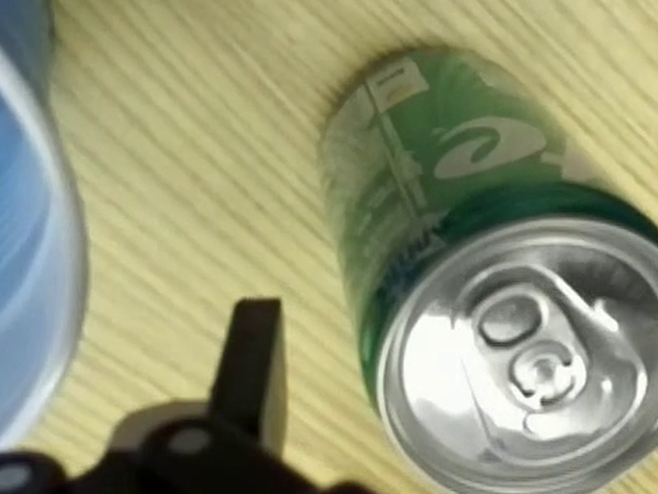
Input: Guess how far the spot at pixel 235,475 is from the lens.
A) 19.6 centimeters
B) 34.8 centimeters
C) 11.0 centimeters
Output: C) 11.0 centimeters
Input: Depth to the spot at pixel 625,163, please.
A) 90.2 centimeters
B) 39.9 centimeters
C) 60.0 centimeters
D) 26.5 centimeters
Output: D) 26.5 centimeters
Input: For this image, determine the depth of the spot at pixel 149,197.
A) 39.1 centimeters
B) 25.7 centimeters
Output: B) 25.7 centimeters
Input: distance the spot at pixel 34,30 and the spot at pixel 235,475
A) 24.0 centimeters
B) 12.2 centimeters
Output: B) 12.2 centimeters
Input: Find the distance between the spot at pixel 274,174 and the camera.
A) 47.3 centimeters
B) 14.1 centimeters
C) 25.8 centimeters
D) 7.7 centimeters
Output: C) 25.8 centimeters
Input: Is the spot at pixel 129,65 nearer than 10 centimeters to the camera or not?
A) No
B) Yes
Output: A) No
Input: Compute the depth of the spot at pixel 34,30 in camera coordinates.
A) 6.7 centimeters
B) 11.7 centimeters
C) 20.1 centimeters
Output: C) 20.1 centimeters
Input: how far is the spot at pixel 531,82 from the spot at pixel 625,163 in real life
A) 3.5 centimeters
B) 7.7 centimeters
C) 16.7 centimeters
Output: A) 3.5 centimeters
